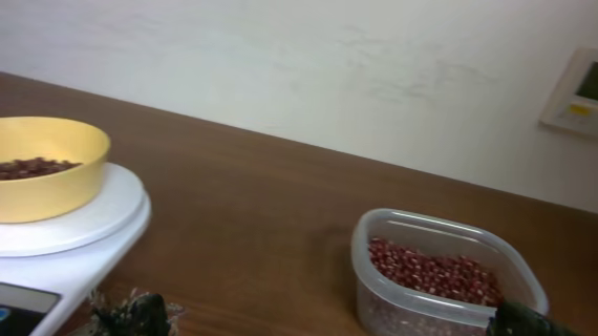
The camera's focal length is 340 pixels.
Input: how far ahead of the gripper tips is the scale at (61,251) along its axis
[centimetres] Use a full sentence.
Output: Along the tool axis, the scale at (61,251) sits beyond the tool tip by 14.6 cm.
Input: how far ahead of the gripper tips is the bowl at (40,197) along its axis
[centimetres] Use a full sentence.
Output: Along the tool axis, the bowl at (40,197) sits beyond the tool tip by 15.0 cm.
Input: For the bowl at (40,197), what's the left/right correction for the gripper in centimetres? Use a full sentence.
Output: The side offset from the fingertips to the bowl at (40,197) works out to 21.7 cm to the left.
